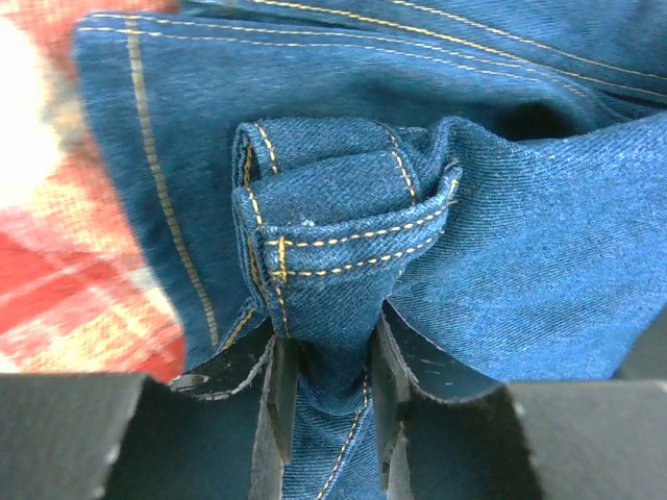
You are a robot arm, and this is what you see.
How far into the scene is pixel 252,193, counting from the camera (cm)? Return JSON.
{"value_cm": 8.7}
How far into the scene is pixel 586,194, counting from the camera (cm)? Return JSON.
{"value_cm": 12.9}
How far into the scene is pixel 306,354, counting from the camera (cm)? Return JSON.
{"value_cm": 11.1}
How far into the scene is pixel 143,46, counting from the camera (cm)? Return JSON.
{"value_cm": 11.3}
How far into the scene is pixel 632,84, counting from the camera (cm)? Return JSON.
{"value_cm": 17.1}
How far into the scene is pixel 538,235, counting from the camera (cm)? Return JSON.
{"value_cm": 13.5}
